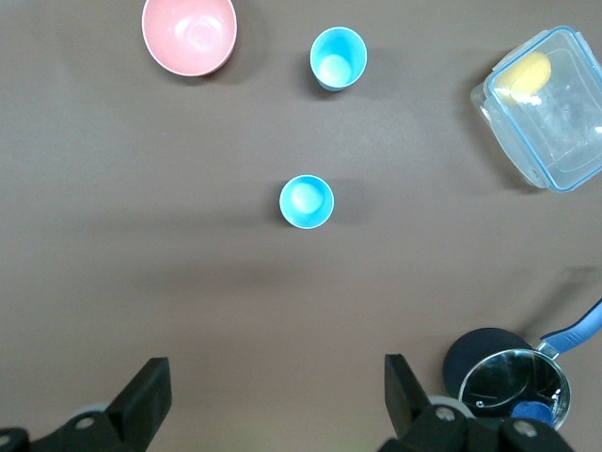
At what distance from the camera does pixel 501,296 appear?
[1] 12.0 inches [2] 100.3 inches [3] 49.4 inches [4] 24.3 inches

4

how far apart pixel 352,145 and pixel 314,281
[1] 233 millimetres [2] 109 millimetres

1

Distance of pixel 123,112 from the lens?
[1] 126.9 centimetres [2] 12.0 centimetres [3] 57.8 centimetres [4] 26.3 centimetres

3

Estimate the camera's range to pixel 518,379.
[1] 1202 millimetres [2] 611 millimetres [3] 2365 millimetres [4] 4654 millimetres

2

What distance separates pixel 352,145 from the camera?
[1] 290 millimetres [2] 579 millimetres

2

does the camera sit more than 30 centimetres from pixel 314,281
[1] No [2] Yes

2

